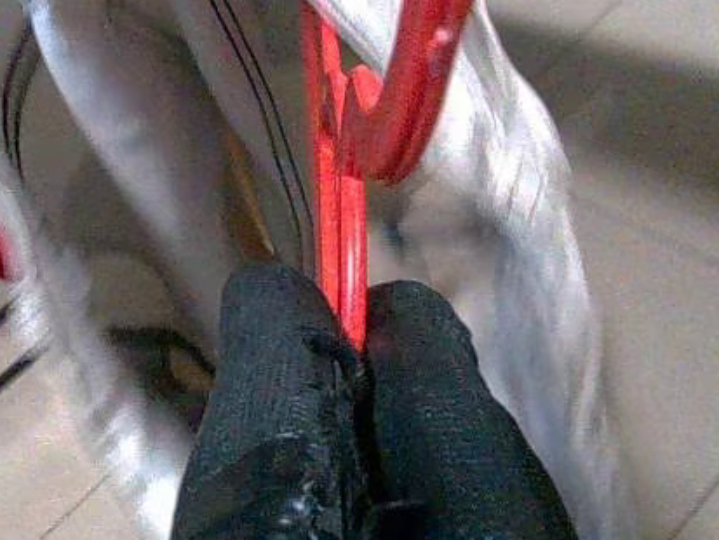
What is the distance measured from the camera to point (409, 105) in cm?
6.3

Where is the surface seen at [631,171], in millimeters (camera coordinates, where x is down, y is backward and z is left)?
(-132, -972, -359)

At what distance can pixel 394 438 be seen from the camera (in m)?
0.067

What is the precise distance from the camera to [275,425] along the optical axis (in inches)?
2.44

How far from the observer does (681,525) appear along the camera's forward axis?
729mm

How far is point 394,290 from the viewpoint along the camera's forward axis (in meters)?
0.091

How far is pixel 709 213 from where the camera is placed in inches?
36.12

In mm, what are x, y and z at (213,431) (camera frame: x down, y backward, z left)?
(15, -65, 14)

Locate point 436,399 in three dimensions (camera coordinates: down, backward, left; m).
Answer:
(0.012, -0.069, -0.007)

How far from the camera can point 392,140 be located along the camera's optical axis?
2.67 inches

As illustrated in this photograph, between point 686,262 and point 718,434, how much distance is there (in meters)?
0.218

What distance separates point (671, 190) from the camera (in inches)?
37.25

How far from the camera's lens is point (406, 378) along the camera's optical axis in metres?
0.073

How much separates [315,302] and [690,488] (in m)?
0.771

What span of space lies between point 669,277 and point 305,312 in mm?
886
